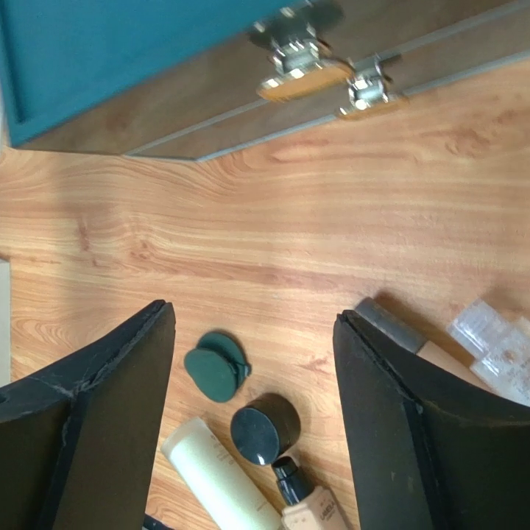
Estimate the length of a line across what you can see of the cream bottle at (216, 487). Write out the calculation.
Physical size ~ 4.1 cm
Edge pixels: (200, 501), (241, 468)
Apparent size = sqrt((241 - 200)**2 + (501 - 468)**2) = 53 px
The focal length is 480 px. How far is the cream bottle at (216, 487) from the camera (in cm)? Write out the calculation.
Depth = focal length * physical size / apparent size = 480 * 4.1 / 53 = 37.1 cm
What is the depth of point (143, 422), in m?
0.119
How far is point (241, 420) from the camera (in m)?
0.358
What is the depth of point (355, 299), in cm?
32.8
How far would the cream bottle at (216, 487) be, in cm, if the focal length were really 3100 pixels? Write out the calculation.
Depth = focal length * physical size / apparent size = 3100 * 4.1 / 53 = 239.8 cm
